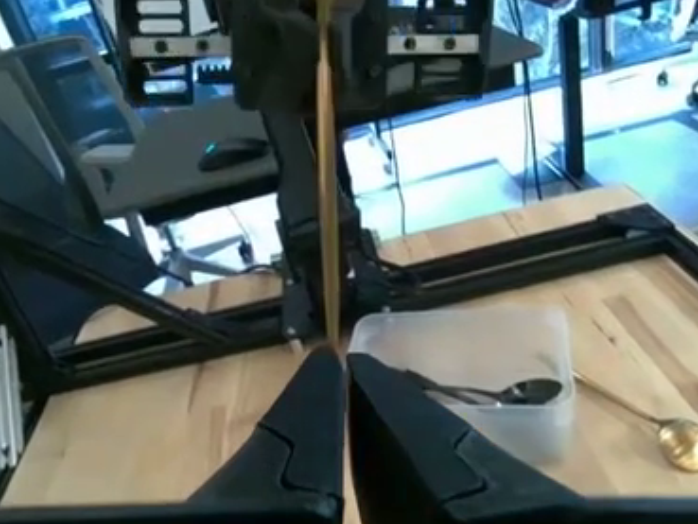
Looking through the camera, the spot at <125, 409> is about 65 cm away.
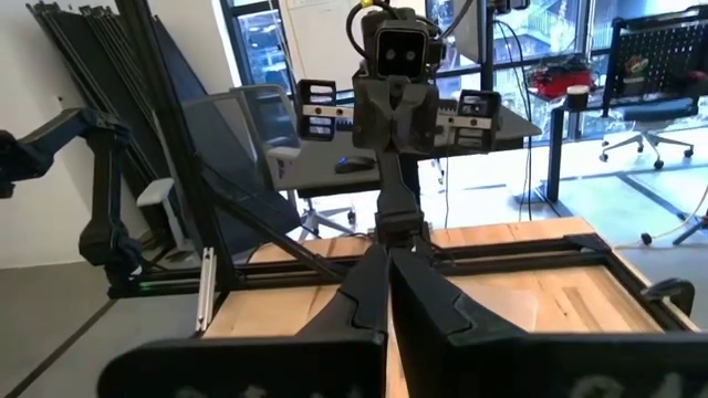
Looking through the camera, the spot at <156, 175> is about 260 cm away.
